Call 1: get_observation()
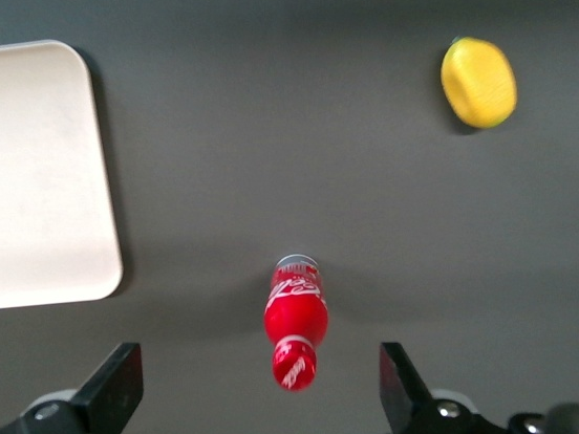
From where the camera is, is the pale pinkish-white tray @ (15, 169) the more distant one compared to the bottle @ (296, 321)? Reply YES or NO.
YES.
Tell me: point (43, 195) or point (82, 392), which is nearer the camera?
Point (82, 392).
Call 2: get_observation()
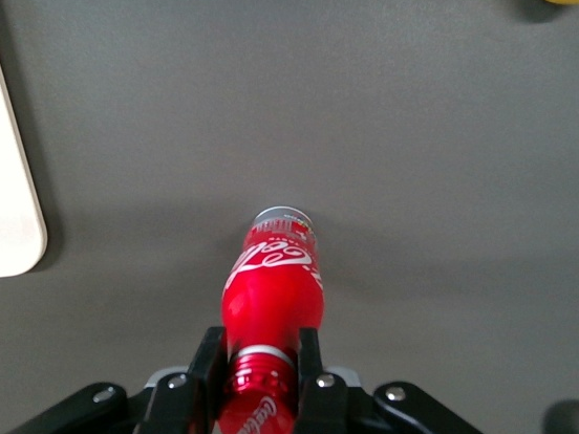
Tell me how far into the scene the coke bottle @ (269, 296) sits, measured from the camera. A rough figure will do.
Approximately 16 cm.
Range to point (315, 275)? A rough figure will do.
Approximately 18 cm.
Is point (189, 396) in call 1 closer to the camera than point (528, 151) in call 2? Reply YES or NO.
NO.
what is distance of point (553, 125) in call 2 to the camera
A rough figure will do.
Approximately 28 cm.
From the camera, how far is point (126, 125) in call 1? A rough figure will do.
Approximately 39 cm.
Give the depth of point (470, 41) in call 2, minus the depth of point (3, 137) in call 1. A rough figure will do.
-12 cm.
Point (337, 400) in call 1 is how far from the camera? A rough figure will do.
Approximately 44 cm.
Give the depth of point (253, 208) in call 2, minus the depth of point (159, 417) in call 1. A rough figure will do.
-14 cm.
